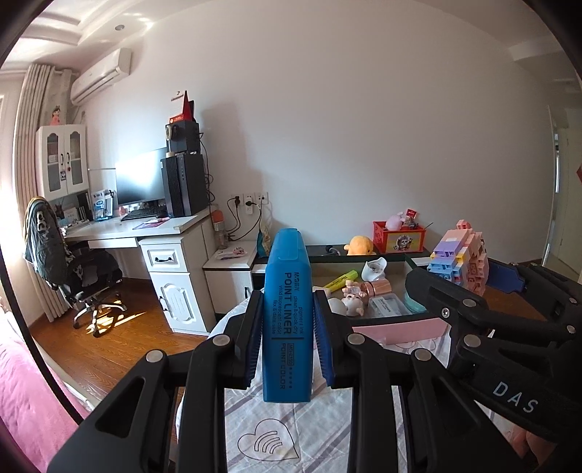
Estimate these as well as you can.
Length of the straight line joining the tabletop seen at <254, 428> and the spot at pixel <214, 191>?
about 1.50 meters

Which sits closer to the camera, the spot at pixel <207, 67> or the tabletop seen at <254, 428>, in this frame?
the tabletop seen at <254, 428>

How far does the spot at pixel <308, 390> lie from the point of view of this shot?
about 0.09 meters

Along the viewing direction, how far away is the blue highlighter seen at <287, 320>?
about 0.10 meters

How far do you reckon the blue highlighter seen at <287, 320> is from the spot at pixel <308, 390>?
about 0.04 meters

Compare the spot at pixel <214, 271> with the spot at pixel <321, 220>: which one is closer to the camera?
the spot at pixel <214, 271>

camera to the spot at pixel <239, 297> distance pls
about 1.32 meters

